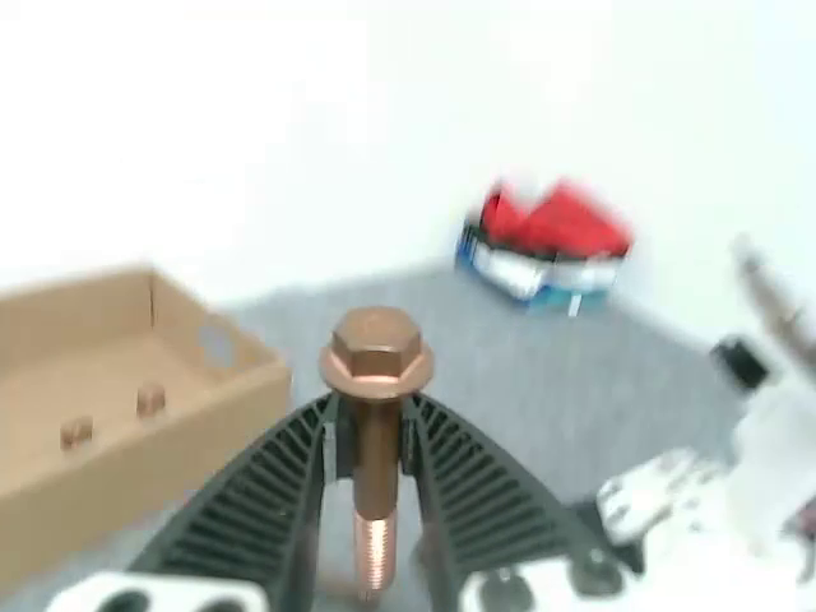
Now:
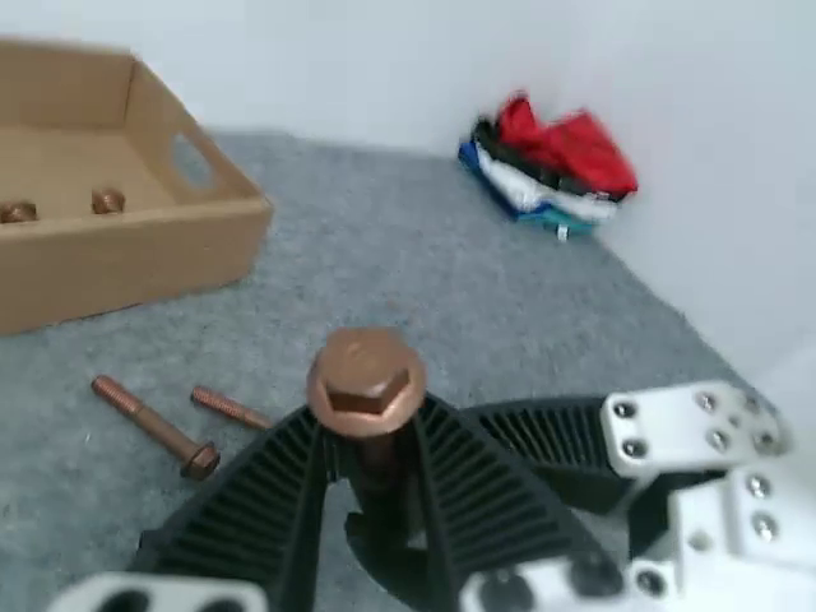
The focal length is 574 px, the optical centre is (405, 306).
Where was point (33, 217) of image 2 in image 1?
[91, 434]
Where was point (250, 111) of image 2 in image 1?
[260, 281]
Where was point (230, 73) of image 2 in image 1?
[235, 256]
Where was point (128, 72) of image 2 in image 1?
[147, 284]
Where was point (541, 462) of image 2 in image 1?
hidden
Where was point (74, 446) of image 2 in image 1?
out of view
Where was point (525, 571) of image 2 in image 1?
on the gripper
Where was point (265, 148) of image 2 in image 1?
[280, 309]
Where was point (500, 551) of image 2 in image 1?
on the gripper
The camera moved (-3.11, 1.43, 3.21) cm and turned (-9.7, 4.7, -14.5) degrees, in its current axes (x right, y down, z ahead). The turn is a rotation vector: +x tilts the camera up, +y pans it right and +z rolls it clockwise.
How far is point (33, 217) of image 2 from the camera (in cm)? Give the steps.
In image 1: (91, 434)
Lens distortion: small
With the camera's turn undone = (91, 434) rotated by (9.7, -4.7, 14.5) degrees = (20, 248)
Parallax in y = 248 - 217 = 31 px
Pixels from centre = 248 - 306 = -58 px
Depth = (focal length * move down - pixels from centre * move ahead) / parallax = (574 * 1.43 - (-58) * 3.21) / 31 = (820.82 - (-186.18)) / 31 = 1007 / 31 = 32.5 cm
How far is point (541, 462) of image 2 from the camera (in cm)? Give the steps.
In image 1: hidden, so can't triangulate
Estimated depth ≈ 14.2 cm
